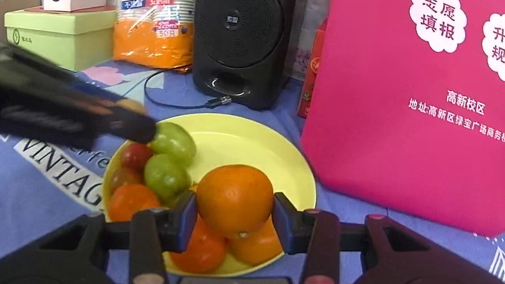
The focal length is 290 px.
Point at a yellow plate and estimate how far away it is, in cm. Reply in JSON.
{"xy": [224, 140], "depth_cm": 31.3}
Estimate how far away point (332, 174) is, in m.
0.247
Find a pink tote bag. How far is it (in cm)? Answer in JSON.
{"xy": [424, 120], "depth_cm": 22.4}
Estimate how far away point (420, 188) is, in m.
0.228
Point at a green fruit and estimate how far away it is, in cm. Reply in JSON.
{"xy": [172, 140], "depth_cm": 26.0}
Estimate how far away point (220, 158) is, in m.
0.292
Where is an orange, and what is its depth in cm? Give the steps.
Position in the image: (235, 196)
Opposite edges: (234, 165), (234, 238)
Size in pixels = 238 - 165 = 73 px
True size ~ 3.5 cm
Depth = focal length * true size / size in pixels = 290 * 3.5 / 73 = 13.9 cm
